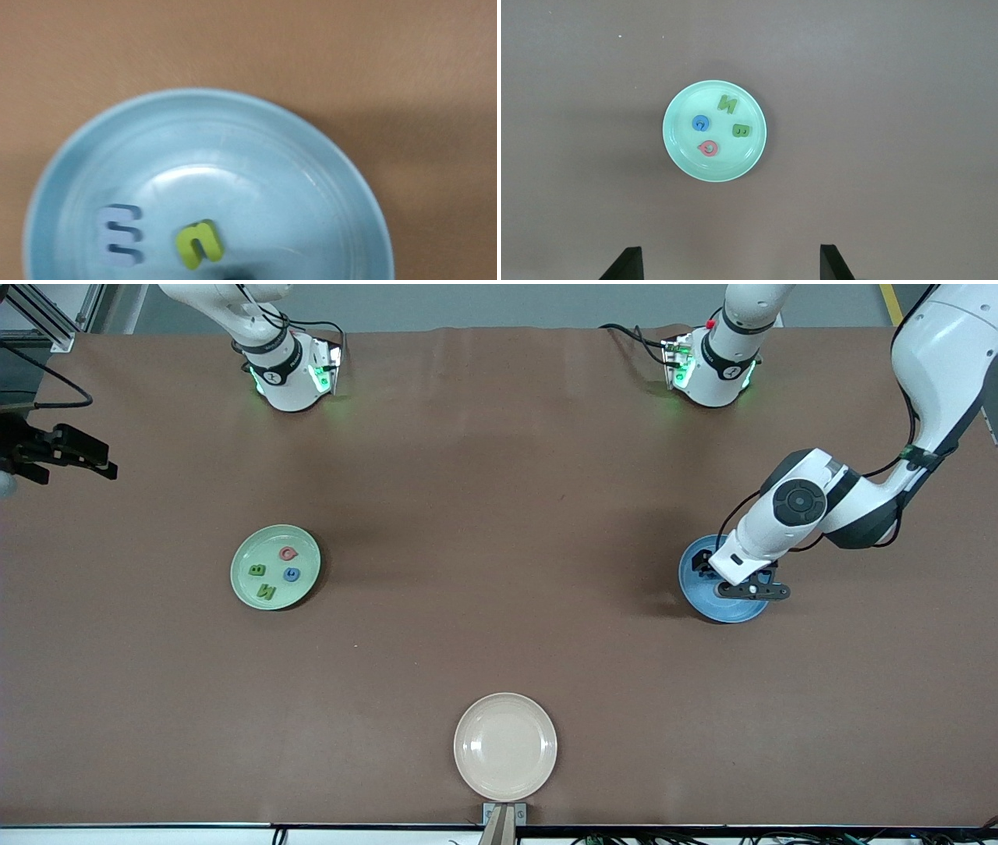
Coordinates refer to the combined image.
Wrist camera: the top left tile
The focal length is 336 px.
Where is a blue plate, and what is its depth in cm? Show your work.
Location: (323, 195)
Opposite edges: (24, 237), (388, 237)
Apparent span = 388 − 24 = 364 px
Real span ≈ 19.2 cm
Distance = focal length × real span / apparent span = 336 × 19.2 / 364 = 17.7 cm
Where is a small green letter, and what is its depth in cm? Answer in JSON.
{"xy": [200, 244], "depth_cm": 19.5}
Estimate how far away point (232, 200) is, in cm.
19.0
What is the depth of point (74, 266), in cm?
20.3
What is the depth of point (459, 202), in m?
0.183
